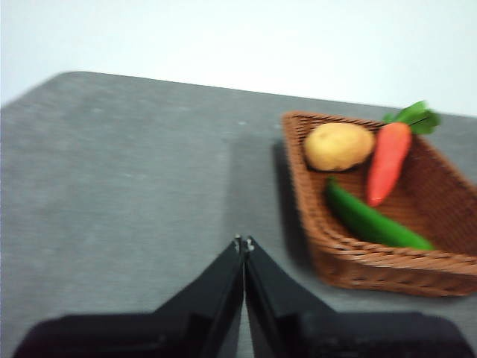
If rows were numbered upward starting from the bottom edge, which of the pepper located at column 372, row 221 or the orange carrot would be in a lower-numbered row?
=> The pepper
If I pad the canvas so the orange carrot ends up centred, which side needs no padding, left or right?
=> Left
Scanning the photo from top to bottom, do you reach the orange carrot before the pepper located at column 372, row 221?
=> Yes
